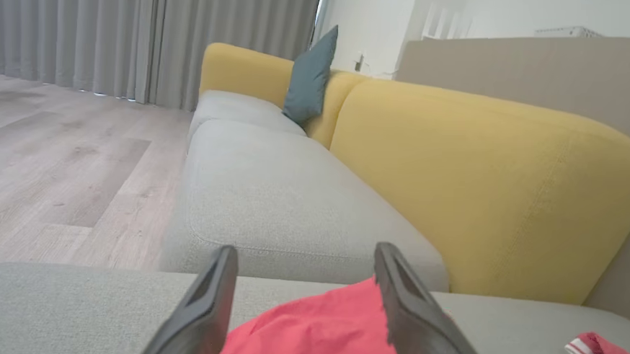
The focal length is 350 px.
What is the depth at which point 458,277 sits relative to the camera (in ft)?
2.463

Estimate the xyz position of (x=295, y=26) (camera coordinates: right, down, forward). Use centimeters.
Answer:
(-19.7, -145.5, 363.7)

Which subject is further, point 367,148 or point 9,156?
point 9,156

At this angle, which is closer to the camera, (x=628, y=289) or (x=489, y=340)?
(x=489, y=340)

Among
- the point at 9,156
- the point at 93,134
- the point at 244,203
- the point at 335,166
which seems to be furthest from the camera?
the point at 93,134

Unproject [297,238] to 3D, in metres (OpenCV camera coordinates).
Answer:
(-0.032, 0.111, 0.627)

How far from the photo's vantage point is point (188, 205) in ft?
2.250

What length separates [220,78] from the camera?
2.750 meters

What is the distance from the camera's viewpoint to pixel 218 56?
2.727m

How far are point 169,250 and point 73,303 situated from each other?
288 millimetres

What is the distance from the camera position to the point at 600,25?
1.214m

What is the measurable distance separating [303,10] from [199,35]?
1.027 meters

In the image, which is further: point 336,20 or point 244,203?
point 336,20

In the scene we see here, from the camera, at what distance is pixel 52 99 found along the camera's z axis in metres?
2.649

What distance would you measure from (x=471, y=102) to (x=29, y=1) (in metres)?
3.697

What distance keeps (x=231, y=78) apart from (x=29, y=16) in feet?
6.315

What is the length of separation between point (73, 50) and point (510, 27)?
3.415 m

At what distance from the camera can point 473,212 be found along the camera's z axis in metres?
0.756

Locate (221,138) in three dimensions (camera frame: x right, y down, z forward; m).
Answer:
(-0.302, -0.124, 1.156)

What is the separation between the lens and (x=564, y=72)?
986 mm

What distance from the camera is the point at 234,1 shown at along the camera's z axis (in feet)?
11.261

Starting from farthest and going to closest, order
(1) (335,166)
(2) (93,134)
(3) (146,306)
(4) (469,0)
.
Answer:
(2) (93,134) → (4) (469,0) → (1) (335,166) → (3) (146,306)

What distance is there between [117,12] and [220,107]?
6.928 ft
